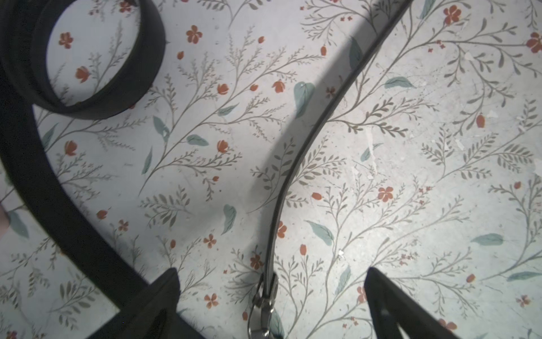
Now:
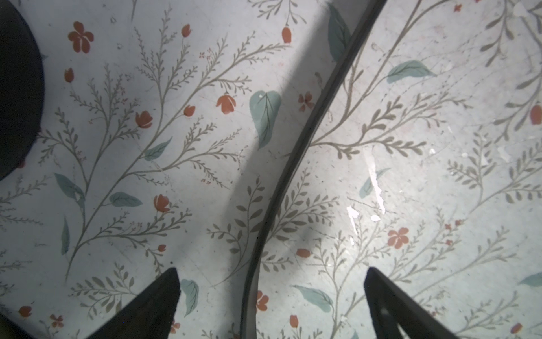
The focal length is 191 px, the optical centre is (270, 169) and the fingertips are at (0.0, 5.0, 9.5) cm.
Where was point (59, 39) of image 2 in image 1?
[180, 33]
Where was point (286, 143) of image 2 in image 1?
[314, 117]
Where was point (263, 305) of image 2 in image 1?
[282, 233]
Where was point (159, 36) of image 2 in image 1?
[244, 40]
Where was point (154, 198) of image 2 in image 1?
[218, 142]
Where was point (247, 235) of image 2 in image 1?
[278, 177]
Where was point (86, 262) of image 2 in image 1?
[158, 182]
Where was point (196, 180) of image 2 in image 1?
[249, 134]
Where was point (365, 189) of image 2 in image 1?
[365, 155]
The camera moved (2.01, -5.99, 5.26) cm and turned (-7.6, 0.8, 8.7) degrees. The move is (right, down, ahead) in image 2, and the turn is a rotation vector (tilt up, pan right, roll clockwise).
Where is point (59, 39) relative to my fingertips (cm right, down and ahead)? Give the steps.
In image 1: (180, 33)
Lens distortion: small
Without the rotation = (180, 33) rotated by (7.6, -0.8, -8.7) degrees = (143, 7)
Shift in x = 143 - 59 = 84 px
Pixels from centre = 143 - 270 = -127 px
Depth = (focal length * move right - pixels from centre * move ahead) / shift = (191 * 2.01 - (-127) * 5.26) / 84 = (383.91 - (-668.02)) / 84 = 1051.93 / 84 = 12.5 cm
Right of the camera ≈ -13.9 cm
Down from the camera ≈ -8.0 cm
From the fingertips = (right, down, depth) - fingertips = (-13.9, -8.0, 12.5) - (0.0, 5.0, 9.5) = (-13.9, -13.0, 3.0) cm
Is that point where the fingertips would close? no
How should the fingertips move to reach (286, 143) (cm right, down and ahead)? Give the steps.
In image 1: (314, 117)
Lens distortion: small
Without the rotation = (314, 117) rotated by (7.6, -0.8, -8.7) degrees = (303, 83)
Shift in y = 83 - 143 = -60 px
Pixels from centre = 83 - 169 = -86 px
Depth = (focal length * move down - pixels from centre * move ahead) / shift = (191 * (-5.99) - (-86) * 5.26) / (-60) = (-1144.09 - (-452.36)) / (-60) = -691.73 / (-60) = 11.5 cm
Right of the camera = (x - centre x) * depth / focal length = (286 - 270) * 11.5 / 191 = 1.0 cm
Down from the camera = (y - centre y) * depth / focal length = (143 - 169) * 11.5 / 191 = -1.6 cm
From the fingertips = (right, down, depth) - fingertips = (1.0, -1.6, 11.5) - (0.0, 5.0, 9.5) = (1.0, -6.6, 2.0) cm
Is that point where the fingertips would close? no
